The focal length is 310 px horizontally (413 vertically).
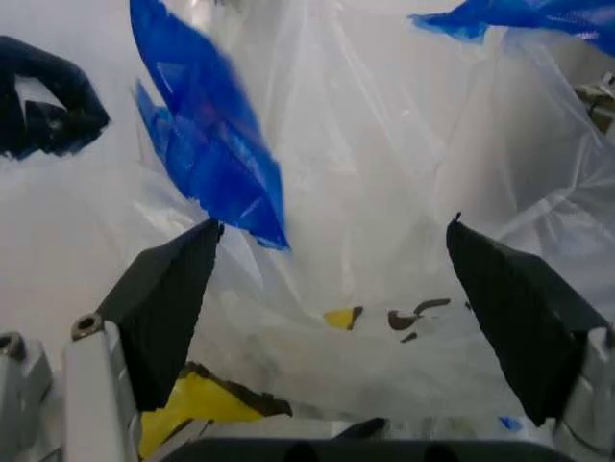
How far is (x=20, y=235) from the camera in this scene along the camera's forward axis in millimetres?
195

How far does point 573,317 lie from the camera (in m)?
0.08

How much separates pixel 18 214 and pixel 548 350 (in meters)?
0.27

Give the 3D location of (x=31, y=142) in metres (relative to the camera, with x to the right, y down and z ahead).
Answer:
(-0.163, -0.039, 0.182)

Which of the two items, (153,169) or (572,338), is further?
(153,169)

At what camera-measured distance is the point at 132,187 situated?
8.82 inches

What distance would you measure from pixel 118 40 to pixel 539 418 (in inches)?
9.51

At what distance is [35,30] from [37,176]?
0.06 m

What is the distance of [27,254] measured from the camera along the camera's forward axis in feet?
0.66

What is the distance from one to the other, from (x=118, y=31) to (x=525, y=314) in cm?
22.9

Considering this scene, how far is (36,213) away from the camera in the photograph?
0.20 meters

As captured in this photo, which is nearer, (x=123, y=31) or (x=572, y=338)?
(x=572, y=338)

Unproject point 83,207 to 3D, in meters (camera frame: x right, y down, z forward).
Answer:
(-0.152, -0.013, 0.210)

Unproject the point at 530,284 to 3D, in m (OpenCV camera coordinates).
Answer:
(0.063, 0.011, 0.087)

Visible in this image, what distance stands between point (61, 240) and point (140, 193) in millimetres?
54

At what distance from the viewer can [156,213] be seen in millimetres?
236

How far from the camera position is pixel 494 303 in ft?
0.33

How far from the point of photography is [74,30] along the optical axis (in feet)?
0.58

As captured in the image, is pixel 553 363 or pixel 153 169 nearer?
pixel 553 363

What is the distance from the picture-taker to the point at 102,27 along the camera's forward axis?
0.18 m
